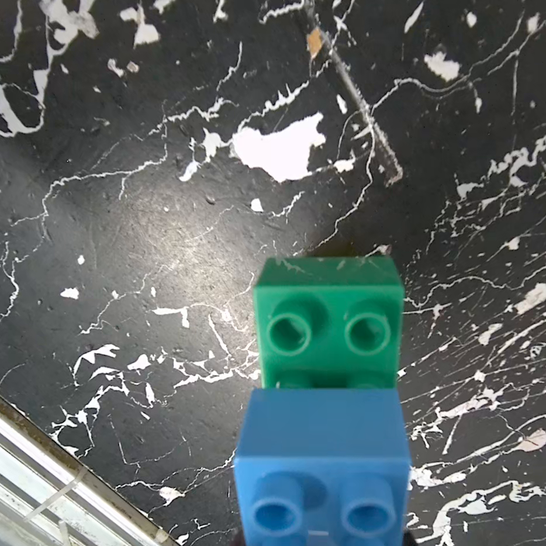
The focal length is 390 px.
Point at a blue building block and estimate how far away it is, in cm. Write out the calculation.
Position in the image: (320, 462)
Opposite edges: (244, 530), (402, 530)
Apparent size = 402 − 244 = 158 px
True size ≈ 3.1 cm
Depth = focal length × true size ÷ apparent size = 390 × 3.1 ÷ 158 = 7.7 cm
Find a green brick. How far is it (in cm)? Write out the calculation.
Position in the image: (328, 306)
Opposite edges: (256, 322), (401, 322)
Apparent size = 401 − 256 = 145 px
True size ≈ 3.2 cm
Depth = focal length × true size ÷ apparent size = 390 × 3.2 ÷ 145 = 8.6 cm
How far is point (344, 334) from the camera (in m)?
0.088
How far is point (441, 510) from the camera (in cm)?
27.3
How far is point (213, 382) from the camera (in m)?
0.229
